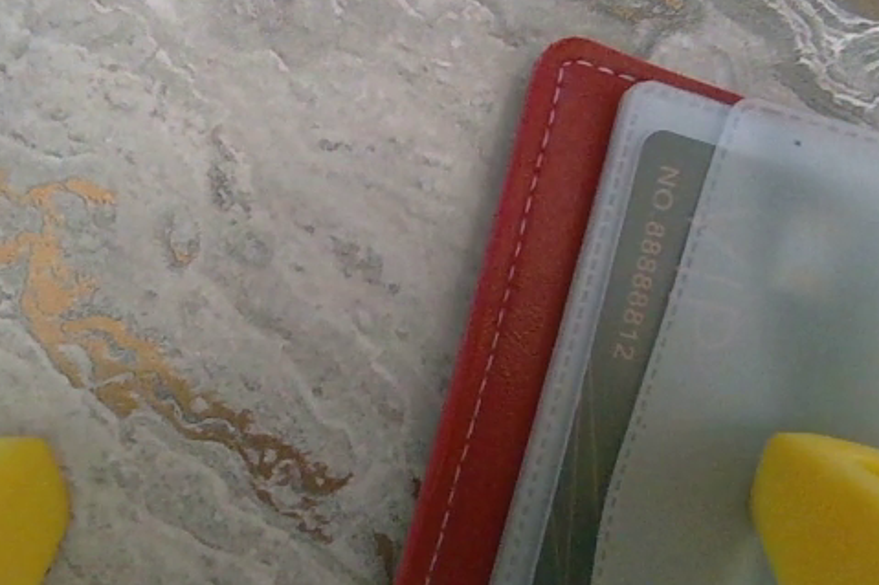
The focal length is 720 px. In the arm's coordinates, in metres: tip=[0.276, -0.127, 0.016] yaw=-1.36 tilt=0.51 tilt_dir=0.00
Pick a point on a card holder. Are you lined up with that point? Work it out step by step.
Card holder: at (501, 369)
Spot straight below the gripper: (396, 464)
Gap right in the picture ≈ 0.014 m
Gap up in the picture ≈ 0.013 m
Picture right, in the arm's axes = (cos(yaw), sin(yaw)) = (cos(-1.36), sin(-1.36)) = (0.209, -0.978)
Picture up, in the arm's axes = (-sin(yaw), cos(yaw)) = (0.978, 0.209)
Move = gap right × picture right + gap up × picture up = 0.014 × (0.209, -0.978) + 0.013 × (0.978, 0.209) = (0.016, -0.011) m
Target = tip + move = (0.276, -0.127) + (0.016, -0.011) = (0.292, -0.138) m
Length of the move = √(0.016² + (-0.011)²) = 0.019 m
Lined up (within 0.02 m)? 0.019 < 0.02, so yes
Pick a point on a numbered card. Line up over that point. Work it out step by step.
Numbered card: at (639, 296)
Spot straight below the gripper: (396, 464)
Gap right in the picture ≈ 0.032 m
Gap up in the picture ≈ 0.023 m
Picture right, in the arm's axes = (cos(yaw), sin(yaw)) = (cos(-1.36), sin(-1.36)) = (0.209, -0.978)
Picture up, in the arm's axes = (-sin(yaw), cos(yaw)) = (0.978, 0.209)
Move = gap right × picture right + gap up × picture up = 0.032 × (0.209, -0.978) + 0.023 × (0.978, 0.209) = (0.029, -0.026) m
Target = tip + move = (0.276, -0.127) + (0.029, -0.026) = (0.305, -0.153) m
Length of the move = √(0.029² + (-0.026)²) = 0.039 m
Lined up already (within 0.02 m)? 0.039 ≥ 0.02, so no
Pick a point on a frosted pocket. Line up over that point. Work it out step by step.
Frosted pocket: at (823, 296)
Spot straight below the gripper: (396, 464)
Gap right in the picture ≈ 0.058 m
Gap up in the picture ≈ 0.022 m
Picture right, in the arm's axes = (cos(yaw), sin(yaw)) = (cos(-1.36), sin(-1.36)) = (0.209, -0.978)
Picture up, in the arm's axes = (-sin(yaw), cos(yaw)) = (0.978, 0.209)
Move = gap right × picture right + gap up × picture up = 0.058 × (0.209, -0.978) + 0.022 × (0.978, 0.209) = (0.034, -0.052) m
Target = tip + move = (0.276, -0.127) + (0.034, -0.052) = (0.310, -0.179) m
Length of the move = √(0.034² + (-0.052)²) = 0.062 m
Lined up already (within 0.02 m)? 0.062 ≥ 0.02, so no
